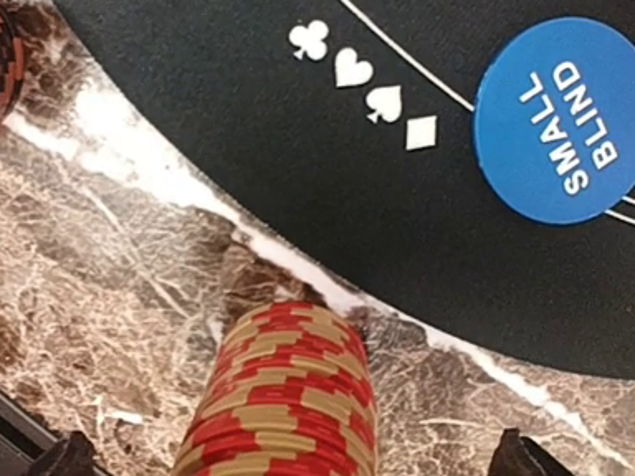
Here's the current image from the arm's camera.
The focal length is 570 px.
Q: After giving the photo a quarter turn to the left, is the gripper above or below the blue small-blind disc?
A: Below.
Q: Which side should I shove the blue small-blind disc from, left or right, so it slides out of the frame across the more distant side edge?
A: Right.
